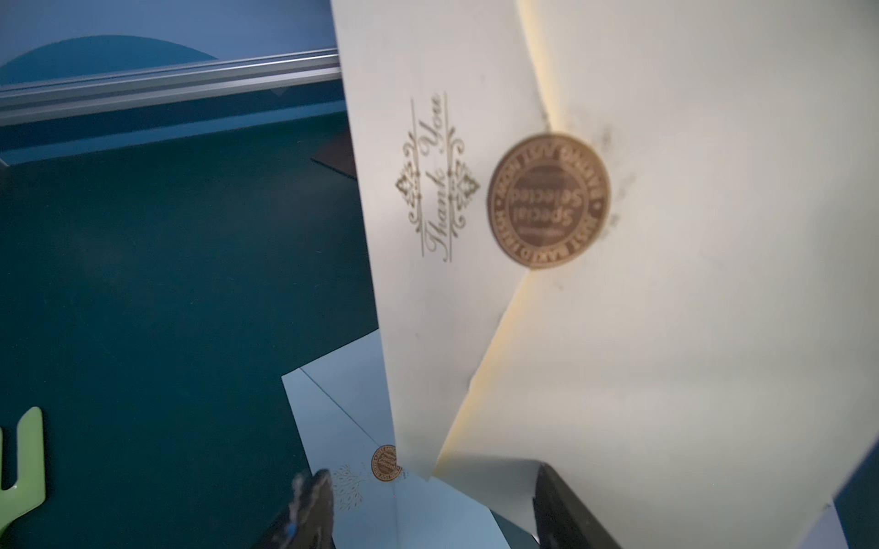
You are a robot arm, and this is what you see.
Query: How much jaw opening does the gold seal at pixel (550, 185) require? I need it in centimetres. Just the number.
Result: 2.2
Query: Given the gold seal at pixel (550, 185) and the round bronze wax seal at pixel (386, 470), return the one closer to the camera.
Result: gold seal
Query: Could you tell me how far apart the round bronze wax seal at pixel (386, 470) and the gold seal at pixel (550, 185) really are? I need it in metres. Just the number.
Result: 0.246
